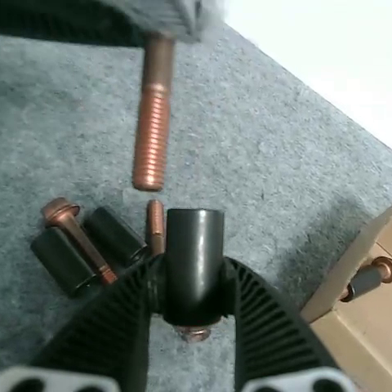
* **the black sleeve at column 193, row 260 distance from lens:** 12cm.
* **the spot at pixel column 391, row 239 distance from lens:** 29cm.
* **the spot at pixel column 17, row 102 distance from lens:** 25cm.
